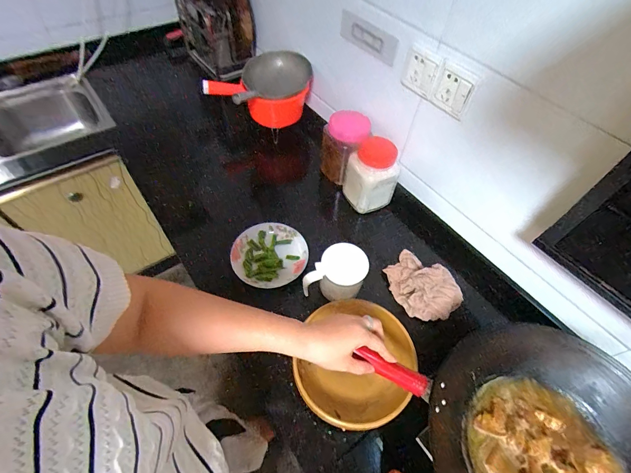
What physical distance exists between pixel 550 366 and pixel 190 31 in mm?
1383

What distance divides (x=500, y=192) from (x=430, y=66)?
0.31 meters

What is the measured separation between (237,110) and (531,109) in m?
0.77

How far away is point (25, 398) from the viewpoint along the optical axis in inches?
7.54

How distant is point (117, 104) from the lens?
1.21 m

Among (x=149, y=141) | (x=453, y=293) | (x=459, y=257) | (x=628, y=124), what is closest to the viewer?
(x=628, y=124)

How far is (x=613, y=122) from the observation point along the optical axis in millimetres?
528

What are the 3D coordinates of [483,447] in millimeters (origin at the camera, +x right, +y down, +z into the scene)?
(261, 329, 511)

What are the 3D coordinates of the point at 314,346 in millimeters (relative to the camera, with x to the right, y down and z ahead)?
(-1, 145, 433)

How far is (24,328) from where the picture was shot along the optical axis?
0.21 metres

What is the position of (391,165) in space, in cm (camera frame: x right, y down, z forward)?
(18.3, -17.1, 79.0)

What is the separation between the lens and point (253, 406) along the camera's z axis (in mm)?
620

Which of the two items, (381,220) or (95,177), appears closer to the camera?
(381,220)

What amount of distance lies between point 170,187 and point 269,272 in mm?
665

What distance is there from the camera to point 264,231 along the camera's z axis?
80.6 cm

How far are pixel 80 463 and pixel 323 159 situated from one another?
2.770 feet

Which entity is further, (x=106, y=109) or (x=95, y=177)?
(x=106, y=109)

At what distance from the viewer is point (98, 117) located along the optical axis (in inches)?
47.92

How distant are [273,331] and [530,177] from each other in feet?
1.94

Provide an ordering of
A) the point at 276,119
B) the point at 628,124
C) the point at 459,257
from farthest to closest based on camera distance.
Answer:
the point at 276,119 > the point at 459,257 > the point at 628,124

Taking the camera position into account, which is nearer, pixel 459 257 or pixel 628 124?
pixel 628 124

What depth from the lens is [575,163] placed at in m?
0.58

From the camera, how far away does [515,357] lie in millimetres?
564
